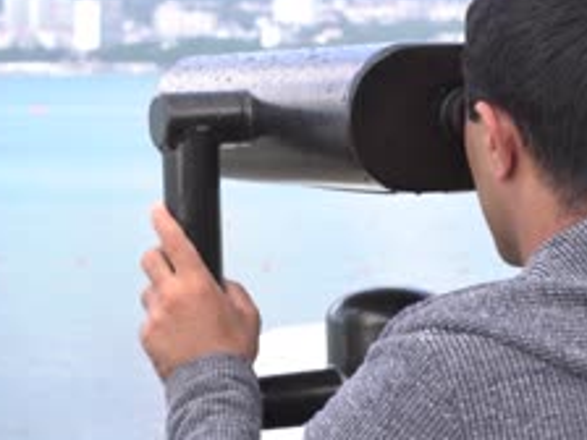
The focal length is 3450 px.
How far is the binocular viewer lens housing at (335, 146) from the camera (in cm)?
282.3
